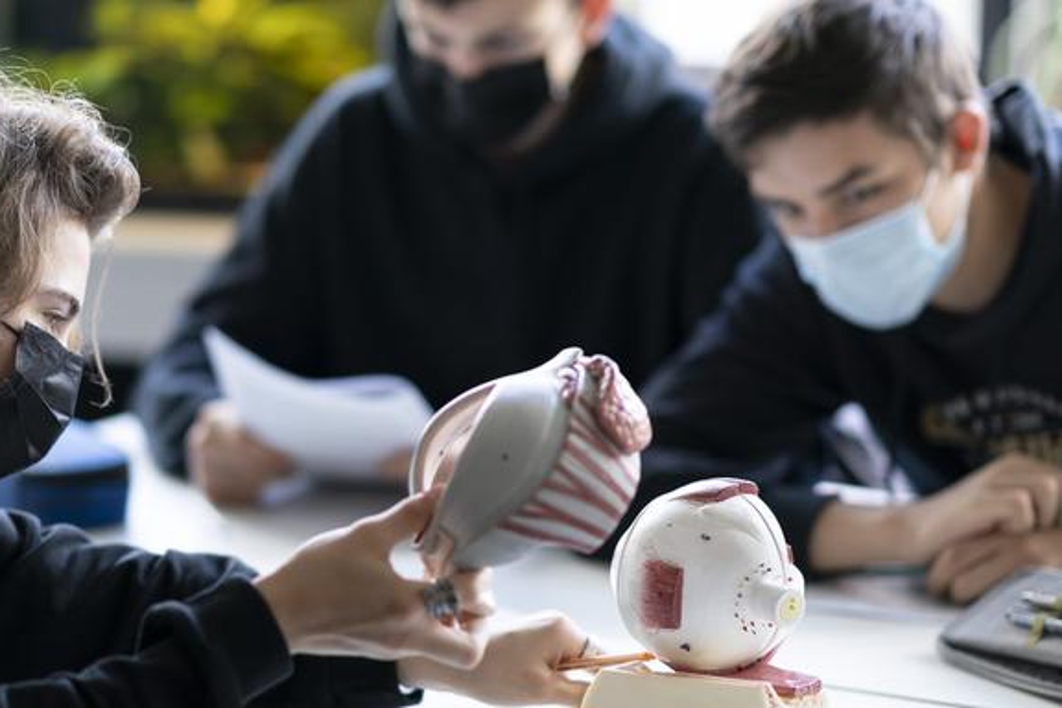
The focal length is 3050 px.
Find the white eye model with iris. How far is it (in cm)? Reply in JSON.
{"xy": [708, 578], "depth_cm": 181.5}
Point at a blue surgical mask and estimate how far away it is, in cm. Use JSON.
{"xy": [882, 264], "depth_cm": 231.0}
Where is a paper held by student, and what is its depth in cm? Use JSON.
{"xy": [319, 412], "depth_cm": 249.3}
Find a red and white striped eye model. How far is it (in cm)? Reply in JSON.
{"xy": [531, 463], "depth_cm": 176.5}
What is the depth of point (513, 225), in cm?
281.8
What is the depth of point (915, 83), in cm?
228.6
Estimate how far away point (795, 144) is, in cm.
227.4
